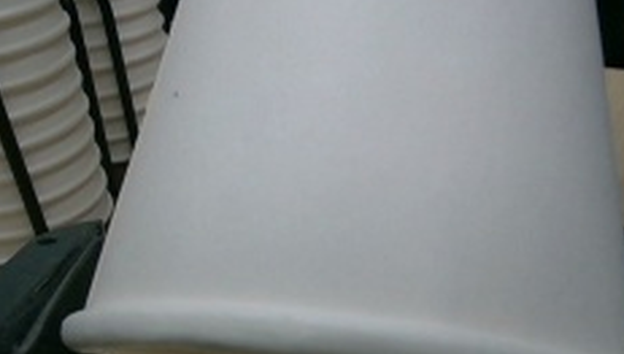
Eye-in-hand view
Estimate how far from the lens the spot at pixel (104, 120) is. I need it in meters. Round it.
0.33 m.
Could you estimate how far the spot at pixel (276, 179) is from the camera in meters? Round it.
0.06 m.
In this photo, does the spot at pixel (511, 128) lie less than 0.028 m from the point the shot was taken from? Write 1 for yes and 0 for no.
0
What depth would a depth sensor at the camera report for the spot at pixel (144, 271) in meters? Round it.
0.06 m.
